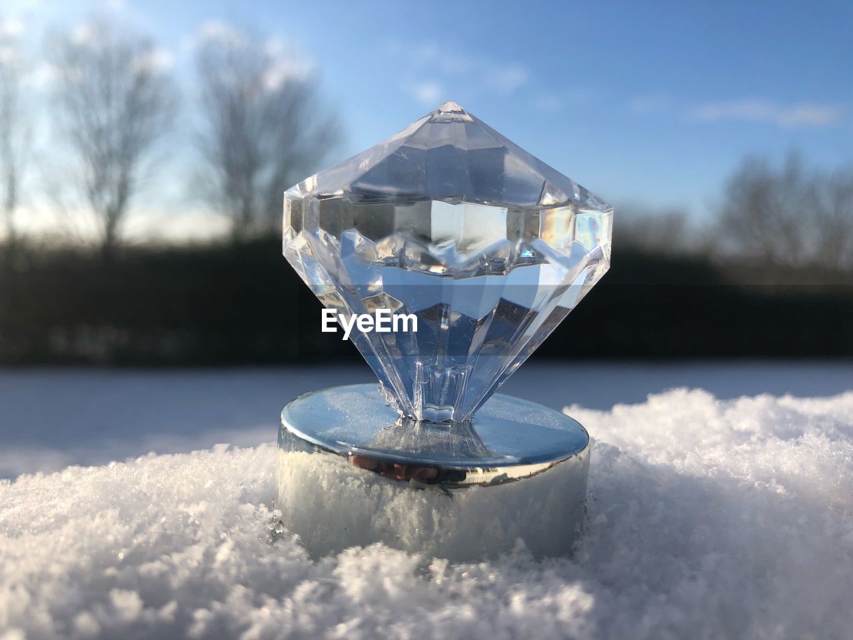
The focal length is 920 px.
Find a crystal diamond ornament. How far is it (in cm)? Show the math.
Position in the image: (466, 341)
Edges: (435, 546), (452, 103)
Size in the image = sqrt((452 - 435)^2 + (546 - 103)^2) = 443 px
True size ≈ 5.7 cm
Depth = focal length * true size / size in the image = 920 * 5.7 / 443 = 11.8 cm
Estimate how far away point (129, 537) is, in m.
0.118
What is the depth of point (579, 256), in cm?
11.8
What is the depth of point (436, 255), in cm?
11.4
